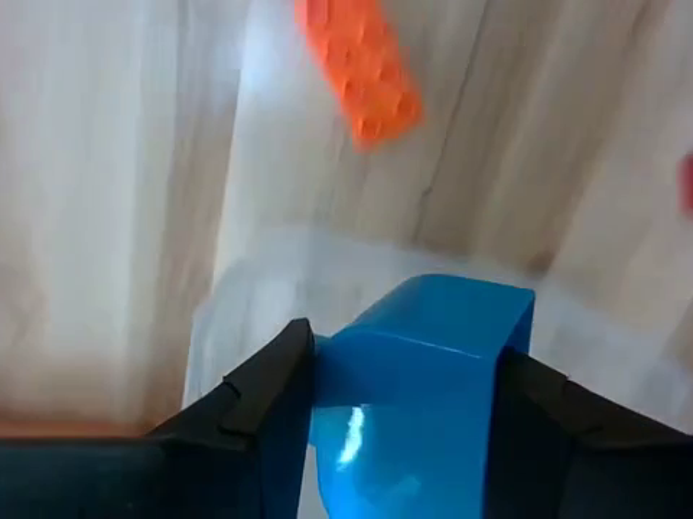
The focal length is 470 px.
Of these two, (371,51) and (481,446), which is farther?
(371,51)

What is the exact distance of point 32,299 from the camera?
0.25 metres

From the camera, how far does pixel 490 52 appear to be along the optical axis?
20.5cm

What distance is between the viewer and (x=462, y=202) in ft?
0.77

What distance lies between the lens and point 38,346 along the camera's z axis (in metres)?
0.27

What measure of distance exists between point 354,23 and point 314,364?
15.7cm

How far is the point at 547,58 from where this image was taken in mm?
207

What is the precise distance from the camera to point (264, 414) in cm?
6.4

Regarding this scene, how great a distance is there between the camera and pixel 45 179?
0.728 ft

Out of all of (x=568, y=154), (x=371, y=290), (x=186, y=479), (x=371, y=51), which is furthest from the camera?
(x=371, y=290)

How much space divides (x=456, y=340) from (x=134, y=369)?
0.807 feet

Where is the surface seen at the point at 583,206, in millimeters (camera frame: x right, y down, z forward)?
(120, -27, 239)

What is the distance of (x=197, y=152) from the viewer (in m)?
0.22

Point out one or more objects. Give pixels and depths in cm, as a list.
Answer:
- blue block [423, 376]: 8.5 cm

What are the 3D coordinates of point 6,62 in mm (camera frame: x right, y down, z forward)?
(-148, -86, 198)

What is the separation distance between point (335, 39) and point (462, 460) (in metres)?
0.17

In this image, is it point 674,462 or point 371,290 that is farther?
point 371,290

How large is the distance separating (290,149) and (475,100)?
0.09m
